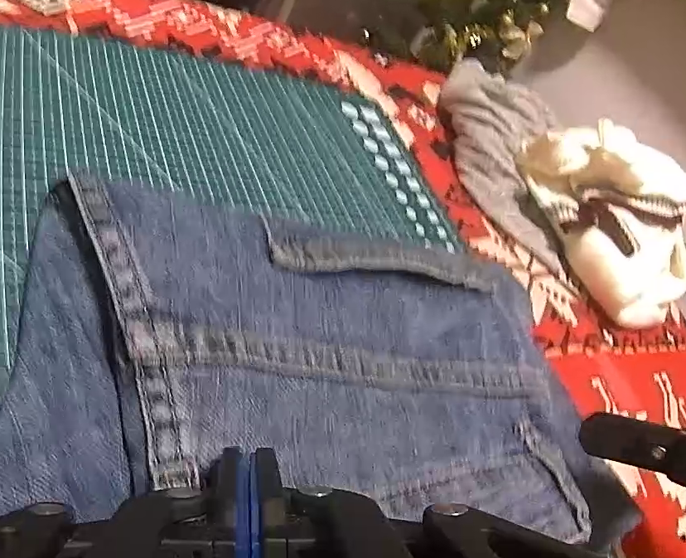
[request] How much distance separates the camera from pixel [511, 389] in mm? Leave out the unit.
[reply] 258
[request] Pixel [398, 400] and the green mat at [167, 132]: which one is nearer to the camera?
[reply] pixel [398, 400]
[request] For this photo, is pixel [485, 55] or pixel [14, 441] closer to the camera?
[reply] pixel [14, 441]
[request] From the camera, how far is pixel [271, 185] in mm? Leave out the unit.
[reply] 319
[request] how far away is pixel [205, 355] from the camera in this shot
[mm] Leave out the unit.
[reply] 183
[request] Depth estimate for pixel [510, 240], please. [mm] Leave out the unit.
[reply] 431
